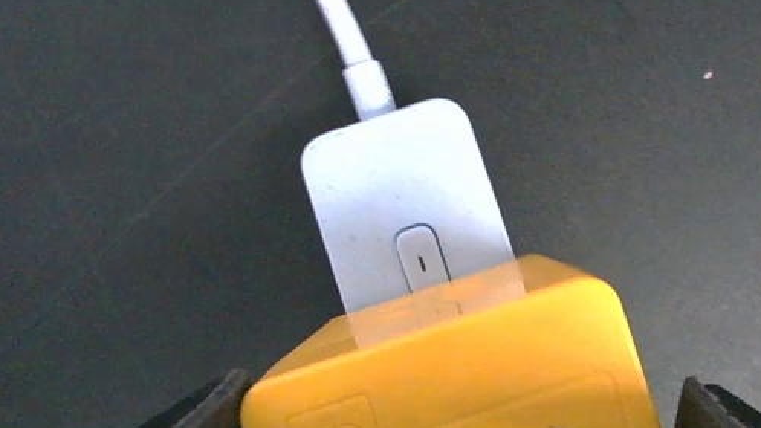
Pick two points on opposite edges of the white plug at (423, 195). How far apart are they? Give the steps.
Real span ≈ 4.3 cm
Endpoints: (319, 229), (486, 175)
Apparent span = √((486 − 319)² + (229 − 175)²) = 176 px
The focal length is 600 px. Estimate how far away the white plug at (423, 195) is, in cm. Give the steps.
Distance from the camera = focal length × real span ÷ apparent span = 600 × 4.3 ÷ 176 = 14.7 cm
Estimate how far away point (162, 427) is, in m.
0.078
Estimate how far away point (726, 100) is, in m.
0.174
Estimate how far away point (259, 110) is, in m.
0.178
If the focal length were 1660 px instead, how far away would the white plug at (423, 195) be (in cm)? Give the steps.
Distance from the camera = focal length × real span ÷ apparent span = 1660 × 4.3 ÷ 176 = 40.6 cm
